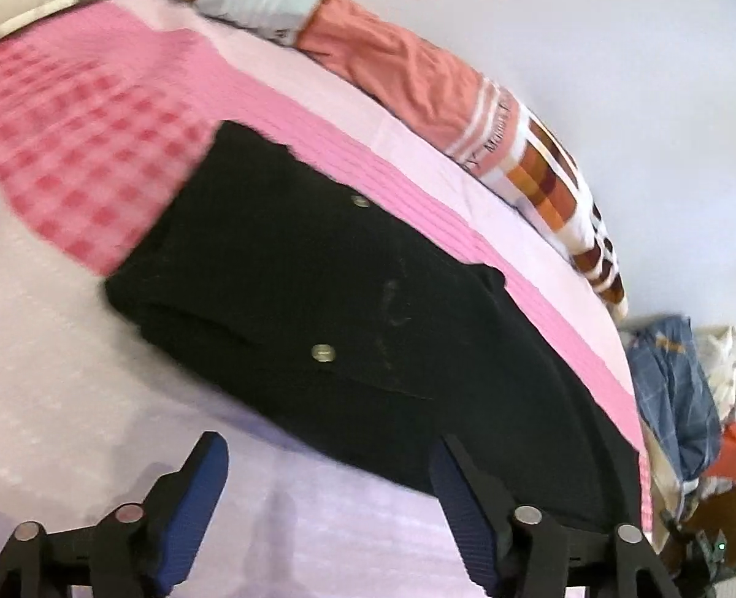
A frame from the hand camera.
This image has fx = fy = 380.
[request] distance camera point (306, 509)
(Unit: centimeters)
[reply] Estimated at 16.6 centimeters.
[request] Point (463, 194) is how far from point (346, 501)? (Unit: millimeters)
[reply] I get 433 millimeters.
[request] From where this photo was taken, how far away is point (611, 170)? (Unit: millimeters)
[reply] I'd say 675 millimeters.
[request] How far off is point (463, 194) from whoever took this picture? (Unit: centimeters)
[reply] It's roughly 50.3 centimeters from the lens.
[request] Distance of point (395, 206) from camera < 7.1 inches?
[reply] no
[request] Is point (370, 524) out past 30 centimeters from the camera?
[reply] no
